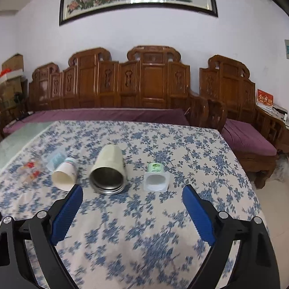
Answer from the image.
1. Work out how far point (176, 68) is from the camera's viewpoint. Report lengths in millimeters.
1149
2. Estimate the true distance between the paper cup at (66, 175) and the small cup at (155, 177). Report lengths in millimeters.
236
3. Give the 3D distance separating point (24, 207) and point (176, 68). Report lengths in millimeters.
1439
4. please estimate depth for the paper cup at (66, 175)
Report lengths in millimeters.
308
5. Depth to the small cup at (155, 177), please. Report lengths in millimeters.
346
